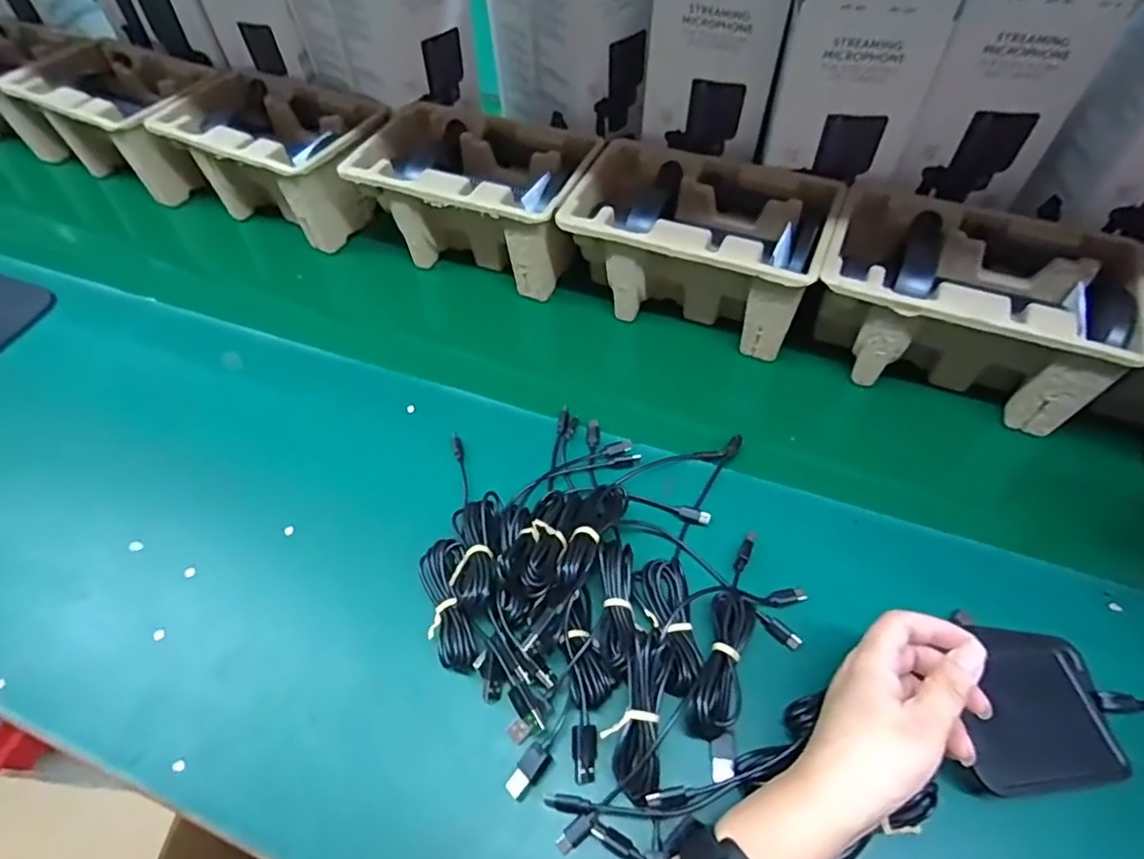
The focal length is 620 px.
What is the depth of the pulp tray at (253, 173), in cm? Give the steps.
Opposite edges: (145, 122), (373, 213)
Actual span ≈ 27.7 cm
Span in pixels = √((373 − 145)² + (213 − 122)²) = 245 px
Depth = focal length × actual span / span in pixels = 620 × 27.7 / 245 = 70.1 cm
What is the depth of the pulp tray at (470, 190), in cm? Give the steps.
Opposite edges: (341, 177), (568, 235)
Actual span ≈ 24.6 cm
Span in pixels = √((568 − 341)² + (235 − 177)²) = 234 px
Depth = focal length × actual span / span in pixels = 620 × 24.6 / 234 = 65.2 cm
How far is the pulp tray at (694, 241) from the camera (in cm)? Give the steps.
Opposite edges: (562, 203), (818, 276)
Actual span ≈ 25.5 cm
Span in pixels = √((818 − 562)² + (276 − 203)²) = 266 px
Depth = focal length × actual span / span in pixels = 620 × 25.5 / 266 = 59.4 cm
